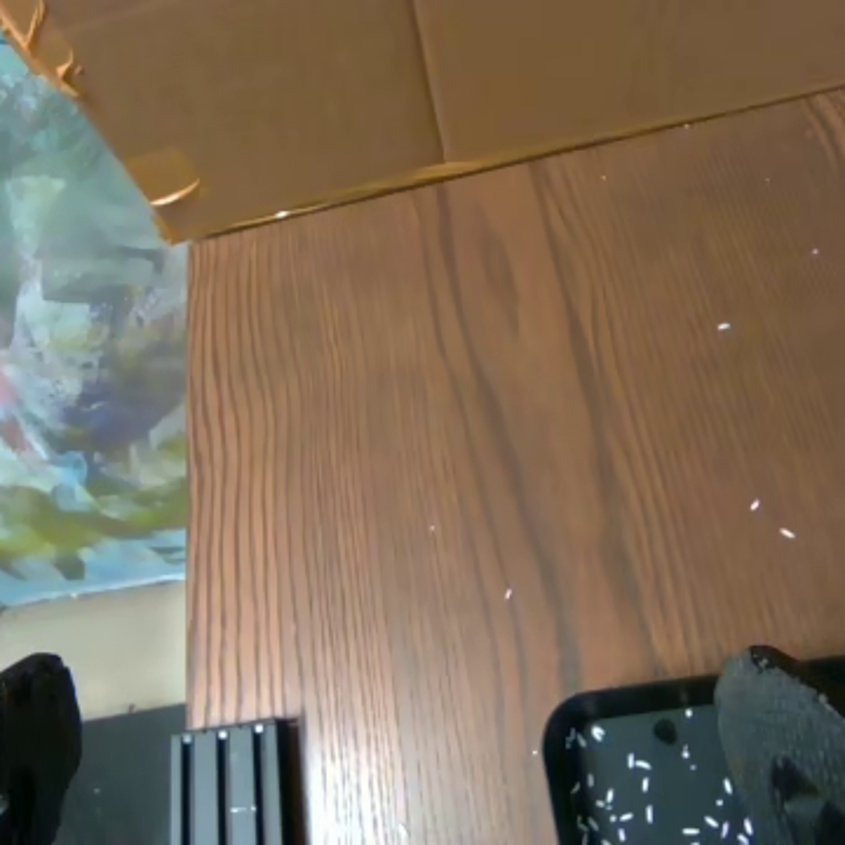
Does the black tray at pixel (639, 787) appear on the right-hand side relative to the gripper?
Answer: yes
